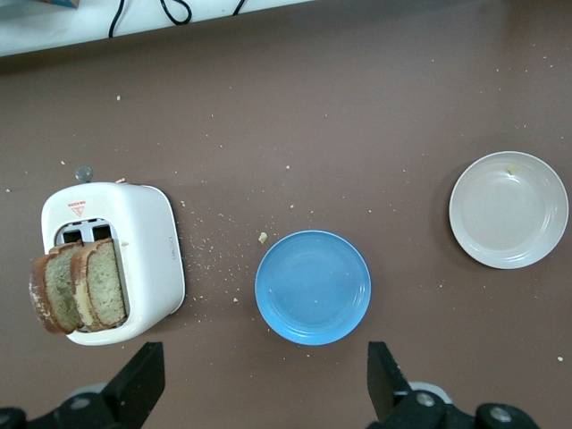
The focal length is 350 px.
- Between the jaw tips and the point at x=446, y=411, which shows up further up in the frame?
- The jaw tips.
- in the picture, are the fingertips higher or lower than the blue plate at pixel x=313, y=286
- Lower.
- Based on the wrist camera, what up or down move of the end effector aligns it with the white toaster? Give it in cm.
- 4.4 centimetres up.
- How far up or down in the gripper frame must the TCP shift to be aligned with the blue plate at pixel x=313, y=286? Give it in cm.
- 9.5 centimetres down.
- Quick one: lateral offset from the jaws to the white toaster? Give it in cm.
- 25.6 centimetres left.
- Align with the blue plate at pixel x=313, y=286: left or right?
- Right.
